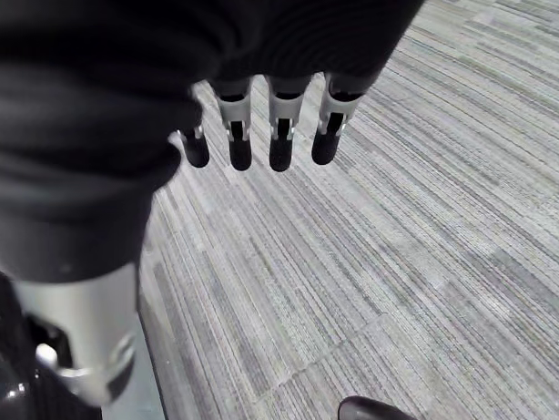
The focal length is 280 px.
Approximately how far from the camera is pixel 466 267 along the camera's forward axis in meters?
0.47

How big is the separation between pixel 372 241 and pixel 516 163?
29.9 centimetres

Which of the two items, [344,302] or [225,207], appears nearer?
[344,302]

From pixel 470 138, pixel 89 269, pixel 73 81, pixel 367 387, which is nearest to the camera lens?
pixel 73 81

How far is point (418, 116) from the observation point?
2.190 ft

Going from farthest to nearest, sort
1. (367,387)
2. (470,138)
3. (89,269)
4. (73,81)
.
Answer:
(470,138), (367,387), (89,269), (73,81)

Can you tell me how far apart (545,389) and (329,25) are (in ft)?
1.77

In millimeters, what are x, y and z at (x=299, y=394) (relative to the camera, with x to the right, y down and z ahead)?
(34, 303, 457)

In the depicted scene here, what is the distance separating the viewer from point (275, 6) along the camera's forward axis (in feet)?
0.22

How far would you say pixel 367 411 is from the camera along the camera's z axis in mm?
402

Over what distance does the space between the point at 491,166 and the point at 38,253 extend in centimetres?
66.9

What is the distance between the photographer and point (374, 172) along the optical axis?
24.54 inches

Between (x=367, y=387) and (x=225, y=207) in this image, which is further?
(x=225, y=207)

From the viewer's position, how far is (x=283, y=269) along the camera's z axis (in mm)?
576

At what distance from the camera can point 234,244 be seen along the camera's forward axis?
0.66 metres

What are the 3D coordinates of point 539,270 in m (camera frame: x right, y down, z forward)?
(0.402, 0.094, 0.442)

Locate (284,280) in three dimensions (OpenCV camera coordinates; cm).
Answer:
(1.0, 14.1, 56.4)

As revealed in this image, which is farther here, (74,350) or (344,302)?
(344,302)

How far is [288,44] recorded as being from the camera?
0.08 meters

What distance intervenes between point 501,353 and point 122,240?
0.53m

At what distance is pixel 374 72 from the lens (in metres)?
0.09

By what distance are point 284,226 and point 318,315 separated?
0.20 metres

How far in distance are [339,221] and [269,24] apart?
21.14 inches
